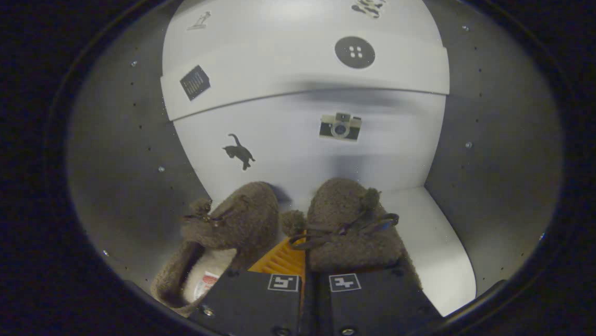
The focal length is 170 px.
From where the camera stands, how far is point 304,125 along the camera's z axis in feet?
0.577

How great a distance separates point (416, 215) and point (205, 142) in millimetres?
302

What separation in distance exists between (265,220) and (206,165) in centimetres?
13.0

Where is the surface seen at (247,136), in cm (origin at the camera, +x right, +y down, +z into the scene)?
(-5.8, -4.1, 18.7)

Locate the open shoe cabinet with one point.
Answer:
(495, 181)

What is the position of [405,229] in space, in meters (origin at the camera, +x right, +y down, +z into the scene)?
(0.134, 0.090, 0.170)

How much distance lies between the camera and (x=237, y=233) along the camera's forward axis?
4.90 inches

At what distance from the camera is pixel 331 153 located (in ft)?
0.638

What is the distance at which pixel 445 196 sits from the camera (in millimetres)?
163

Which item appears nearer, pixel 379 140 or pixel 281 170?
pixel 379 140

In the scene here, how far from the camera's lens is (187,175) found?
210mm

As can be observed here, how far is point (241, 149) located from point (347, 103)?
0.443ft

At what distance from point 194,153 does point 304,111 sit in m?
0.160

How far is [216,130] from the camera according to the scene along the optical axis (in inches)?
7.26

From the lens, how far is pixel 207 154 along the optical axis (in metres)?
0.206

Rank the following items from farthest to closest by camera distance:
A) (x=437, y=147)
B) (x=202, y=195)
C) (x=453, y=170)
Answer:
(x=202, y=195), (x=437, y=147), (x=453, y=170)

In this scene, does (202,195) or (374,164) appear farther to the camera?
(202,195)

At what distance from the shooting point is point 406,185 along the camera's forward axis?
0.220 m

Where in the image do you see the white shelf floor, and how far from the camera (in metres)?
[438, 254], 0.121 metres
